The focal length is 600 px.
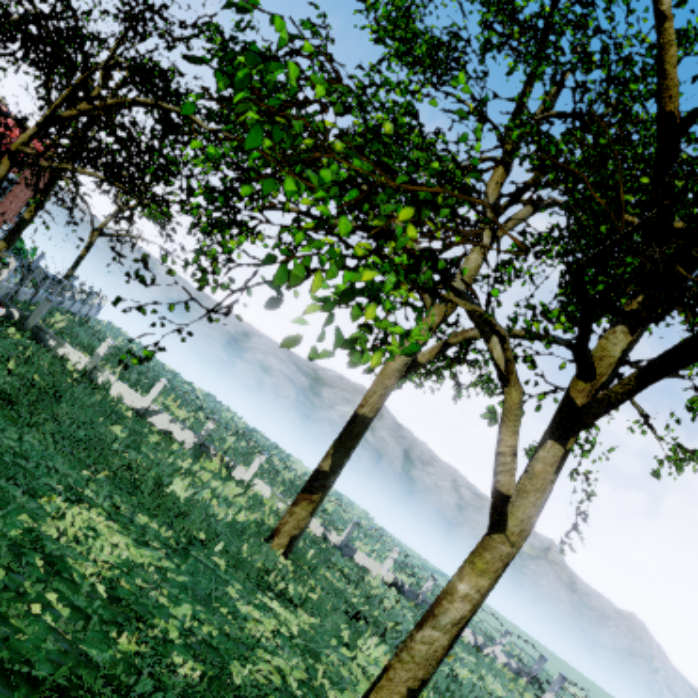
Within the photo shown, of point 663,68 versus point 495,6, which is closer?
point 663,68

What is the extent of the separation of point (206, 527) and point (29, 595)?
10.2 metres

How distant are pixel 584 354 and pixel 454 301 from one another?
2.35 metres

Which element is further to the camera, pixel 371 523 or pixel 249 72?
pixel 371 523

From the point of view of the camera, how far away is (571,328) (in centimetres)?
1320

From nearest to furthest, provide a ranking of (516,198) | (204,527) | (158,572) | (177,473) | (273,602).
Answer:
(158,572), (273,602), (204,527), (177,473), (516,198)

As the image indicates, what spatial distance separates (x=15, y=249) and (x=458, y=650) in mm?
49800

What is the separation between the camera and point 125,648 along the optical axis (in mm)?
10544

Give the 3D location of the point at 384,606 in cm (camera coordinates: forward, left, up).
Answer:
(2719, -171, -1231)

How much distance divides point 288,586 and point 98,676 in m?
11.8

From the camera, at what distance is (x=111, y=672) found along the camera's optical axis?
938 cm

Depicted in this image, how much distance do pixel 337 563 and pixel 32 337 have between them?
59.9ft

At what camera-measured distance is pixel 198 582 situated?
15.8 metres

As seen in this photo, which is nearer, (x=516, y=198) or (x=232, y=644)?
(x=232, y=644)

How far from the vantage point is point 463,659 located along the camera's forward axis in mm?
26830

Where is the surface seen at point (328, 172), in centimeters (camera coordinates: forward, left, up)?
(558, 18, 152)

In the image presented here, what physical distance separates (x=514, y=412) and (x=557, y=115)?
744 inches

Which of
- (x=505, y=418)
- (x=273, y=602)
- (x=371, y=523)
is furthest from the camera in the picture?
(x=371, y=523)

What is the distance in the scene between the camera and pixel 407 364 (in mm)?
24260

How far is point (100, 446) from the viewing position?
823 inches

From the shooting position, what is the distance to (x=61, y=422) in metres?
20.5

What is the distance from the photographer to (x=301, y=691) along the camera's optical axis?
13.6 metres

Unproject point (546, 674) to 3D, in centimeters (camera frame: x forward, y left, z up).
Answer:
(4550, -1605, -2646)
